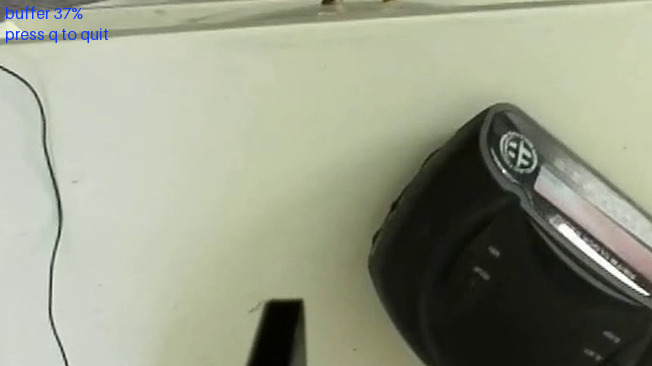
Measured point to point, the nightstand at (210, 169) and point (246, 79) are 43 millimetres apart.
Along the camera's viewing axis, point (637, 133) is 367 millimetres out.
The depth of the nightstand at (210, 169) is 381 millimetres.
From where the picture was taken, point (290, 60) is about 368 millimetres away.
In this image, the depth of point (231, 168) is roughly 380 millimetres.
